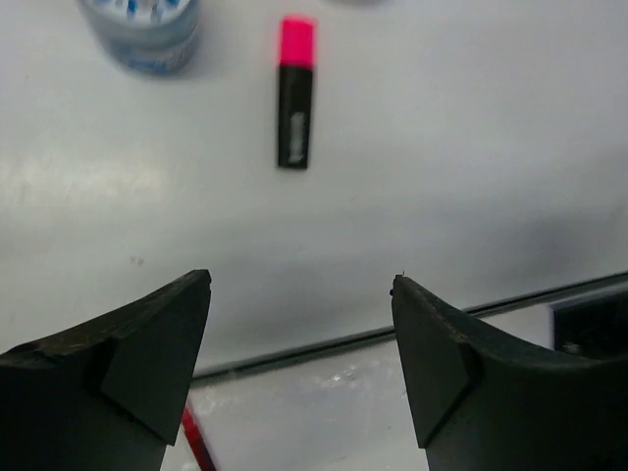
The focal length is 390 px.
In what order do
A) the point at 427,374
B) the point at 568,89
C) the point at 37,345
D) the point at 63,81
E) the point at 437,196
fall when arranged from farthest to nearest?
the point at 568,89 > the point at 437,196 > the point at 63,81 > the point at 427,374 > the point at 37,345

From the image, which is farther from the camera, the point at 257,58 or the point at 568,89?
the point at 568,89

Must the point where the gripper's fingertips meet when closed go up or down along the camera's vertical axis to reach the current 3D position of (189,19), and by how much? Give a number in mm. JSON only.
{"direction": "up", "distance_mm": 134}

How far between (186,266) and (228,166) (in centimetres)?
7.6

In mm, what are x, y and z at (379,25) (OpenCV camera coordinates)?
(52, -171, 306)

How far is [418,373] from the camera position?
108 millimetres

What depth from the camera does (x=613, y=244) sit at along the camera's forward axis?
0.417 m

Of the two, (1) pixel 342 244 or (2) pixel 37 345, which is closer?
(2) pixel 37 345

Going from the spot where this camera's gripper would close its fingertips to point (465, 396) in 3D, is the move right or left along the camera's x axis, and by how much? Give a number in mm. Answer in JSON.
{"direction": "right", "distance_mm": 36}

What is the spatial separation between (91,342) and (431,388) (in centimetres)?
7.9

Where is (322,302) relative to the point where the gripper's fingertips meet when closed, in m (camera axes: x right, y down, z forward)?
(0.012, 0.034, 0.155)

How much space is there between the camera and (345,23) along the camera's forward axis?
0.974 feet

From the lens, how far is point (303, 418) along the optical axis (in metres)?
0.298

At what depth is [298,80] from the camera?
0.272 metres

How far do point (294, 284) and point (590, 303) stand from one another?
321 mm

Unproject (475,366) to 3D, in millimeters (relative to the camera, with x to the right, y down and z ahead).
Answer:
(30, 23, 70)

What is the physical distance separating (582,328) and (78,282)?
1.506 ft

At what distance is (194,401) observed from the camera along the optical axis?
0.270 meters

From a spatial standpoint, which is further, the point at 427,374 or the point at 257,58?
the point at 257,58

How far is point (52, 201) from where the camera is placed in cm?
23.8

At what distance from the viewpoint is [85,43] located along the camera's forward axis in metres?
0.239

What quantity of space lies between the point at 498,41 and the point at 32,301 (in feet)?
1.386

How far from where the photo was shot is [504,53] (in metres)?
0.351

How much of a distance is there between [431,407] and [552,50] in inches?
16.12

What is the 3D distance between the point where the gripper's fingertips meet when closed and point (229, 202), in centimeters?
14.4

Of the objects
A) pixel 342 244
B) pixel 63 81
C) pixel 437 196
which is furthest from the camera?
pixel 437 196

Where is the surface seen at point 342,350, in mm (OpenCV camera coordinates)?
(23, 90, 311)
